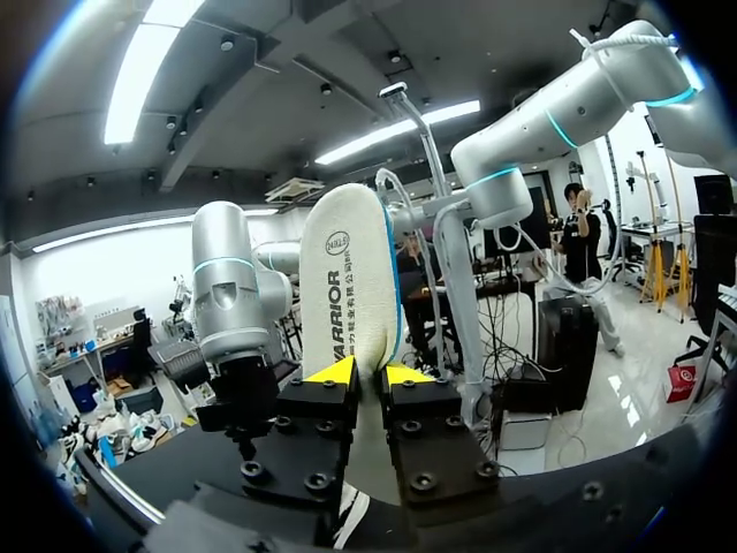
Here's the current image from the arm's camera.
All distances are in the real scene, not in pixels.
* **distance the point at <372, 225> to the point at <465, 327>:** 92.0 cm
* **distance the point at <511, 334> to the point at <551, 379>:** 120.0 cm
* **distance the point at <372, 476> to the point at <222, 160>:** 526.8 cm
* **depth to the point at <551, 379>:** 86.4 cm
